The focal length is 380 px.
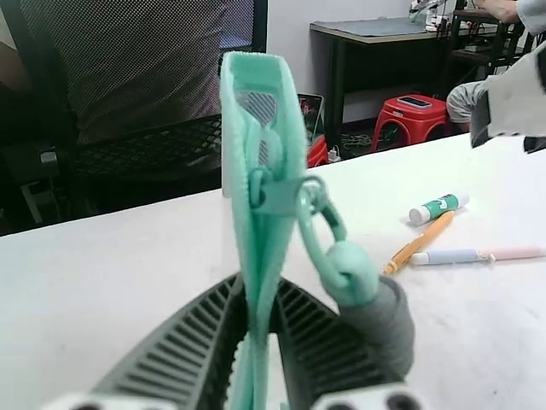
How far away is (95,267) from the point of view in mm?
387

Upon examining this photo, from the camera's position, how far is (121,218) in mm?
462

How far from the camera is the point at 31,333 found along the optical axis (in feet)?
1.048

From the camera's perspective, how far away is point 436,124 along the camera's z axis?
2.509m

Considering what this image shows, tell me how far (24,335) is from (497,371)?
0.367m

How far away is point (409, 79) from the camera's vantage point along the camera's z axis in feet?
9.318

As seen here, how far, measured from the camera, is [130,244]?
417 mm

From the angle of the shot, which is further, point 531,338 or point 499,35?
point 499,35

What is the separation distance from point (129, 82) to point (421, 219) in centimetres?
69.2

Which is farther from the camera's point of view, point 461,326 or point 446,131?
point 446,131

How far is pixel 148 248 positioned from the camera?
0.409m

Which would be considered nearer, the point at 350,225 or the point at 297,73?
the point at 350,225

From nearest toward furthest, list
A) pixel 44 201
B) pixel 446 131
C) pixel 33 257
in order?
pixel 33 257, pixel 44 201, pixel 446 131

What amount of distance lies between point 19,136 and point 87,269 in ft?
4.384

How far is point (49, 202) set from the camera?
5.566ft

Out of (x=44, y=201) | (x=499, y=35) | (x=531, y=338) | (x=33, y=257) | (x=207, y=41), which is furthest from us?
(x=499, y=35)

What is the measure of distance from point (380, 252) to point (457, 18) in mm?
2149

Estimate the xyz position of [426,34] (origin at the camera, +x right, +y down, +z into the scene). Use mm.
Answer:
(878, -983, 2219)

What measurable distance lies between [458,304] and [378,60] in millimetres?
2636

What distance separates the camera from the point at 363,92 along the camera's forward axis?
9.106 feet

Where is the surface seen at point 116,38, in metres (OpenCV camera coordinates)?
(-0.317, -0.336, 0.777)

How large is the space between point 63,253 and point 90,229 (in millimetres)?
45

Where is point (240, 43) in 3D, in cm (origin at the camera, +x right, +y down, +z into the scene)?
(-7.3, -35.3, 83.8)
